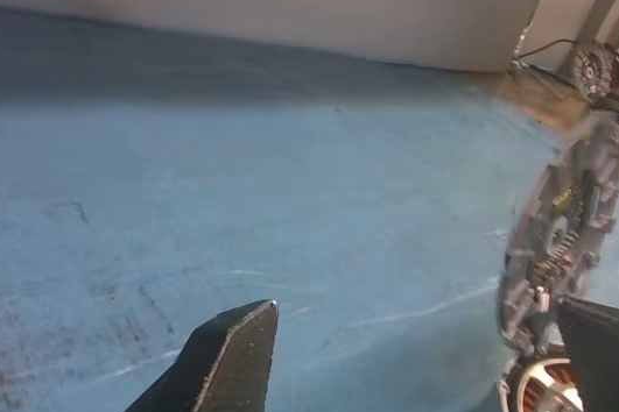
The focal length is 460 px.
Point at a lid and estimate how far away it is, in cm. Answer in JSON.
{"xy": [567, 220], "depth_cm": 17.9}
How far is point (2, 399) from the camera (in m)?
0.144
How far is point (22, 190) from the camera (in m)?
0.226
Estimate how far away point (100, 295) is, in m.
0.186
